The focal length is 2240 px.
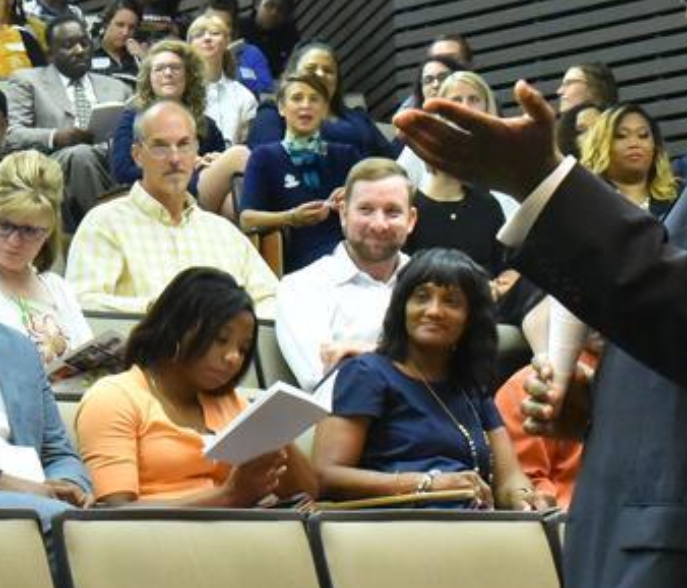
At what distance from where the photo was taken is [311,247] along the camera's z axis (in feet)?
19.9

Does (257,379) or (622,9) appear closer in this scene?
(257,379)

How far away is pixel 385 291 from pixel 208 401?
1011mm

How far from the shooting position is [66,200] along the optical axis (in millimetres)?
6287

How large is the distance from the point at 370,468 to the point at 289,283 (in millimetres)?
886

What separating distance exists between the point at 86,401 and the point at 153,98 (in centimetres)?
242

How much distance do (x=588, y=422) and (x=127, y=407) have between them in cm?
234

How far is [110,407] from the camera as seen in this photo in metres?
4.00

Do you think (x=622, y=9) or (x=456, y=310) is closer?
(x=456, y=310)

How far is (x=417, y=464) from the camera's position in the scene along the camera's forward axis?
4208 millimetres

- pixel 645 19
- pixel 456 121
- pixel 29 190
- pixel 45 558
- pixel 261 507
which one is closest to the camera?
pixel 456 121

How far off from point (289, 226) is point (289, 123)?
399 mm

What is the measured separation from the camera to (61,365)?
442cm

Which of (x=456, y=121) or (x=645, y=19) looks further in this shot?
(x=645, y=19)

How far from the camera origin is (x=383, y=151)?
6640 millimetres

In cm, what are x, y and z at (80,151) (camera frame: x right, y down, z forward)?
(-75, -41, 636)

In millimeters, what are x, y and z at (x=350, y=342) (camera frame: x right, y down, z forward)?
(15, 101, 4674)

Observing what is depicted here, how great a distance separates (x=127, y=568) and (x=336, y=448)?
1.09 meters

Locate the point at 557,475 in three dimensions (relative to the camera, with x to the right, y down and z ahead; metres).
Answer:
(0.43, 0.37, 4.59)

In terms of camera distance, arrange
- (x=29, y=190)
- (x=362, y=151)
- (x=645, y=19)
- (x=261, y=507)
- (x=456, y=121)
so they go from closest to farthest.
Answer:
1. (x=456, y=121)
2. (x=261, y=507)
3. (x=29, y=190)
4. (x=362, y=151)
5. (x=645, y=19)

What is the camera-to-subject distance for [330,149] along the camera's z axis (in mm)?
6286

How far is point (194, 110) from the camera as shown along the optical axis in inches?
256

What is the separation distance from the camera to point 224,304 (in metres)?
4.03
